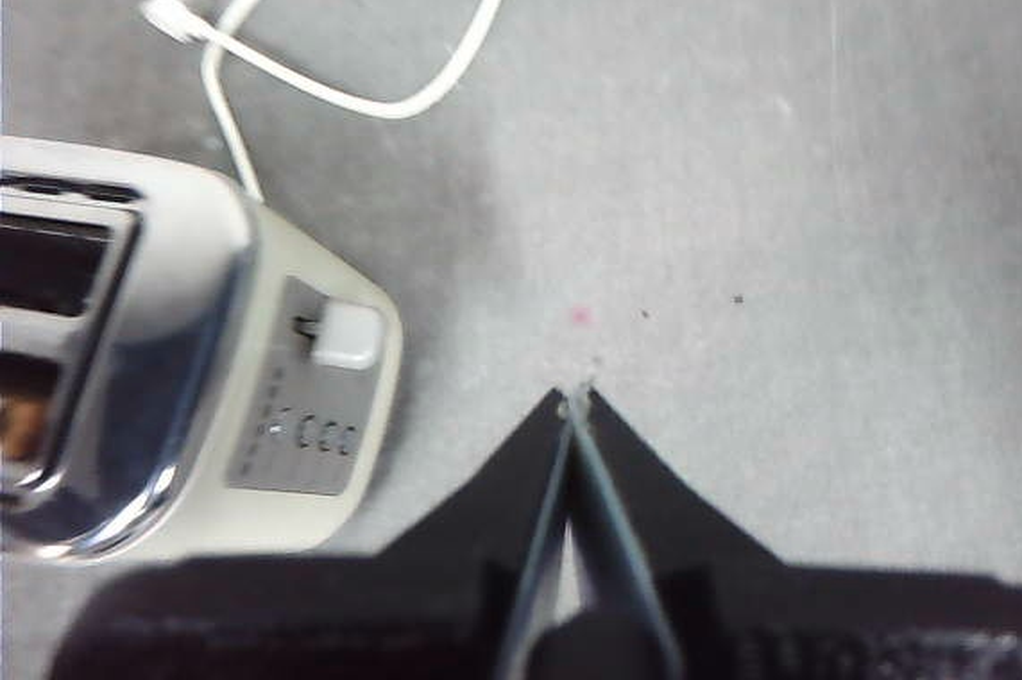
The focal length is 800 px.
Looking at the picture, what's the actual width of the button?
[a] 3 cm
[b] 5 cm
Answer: a
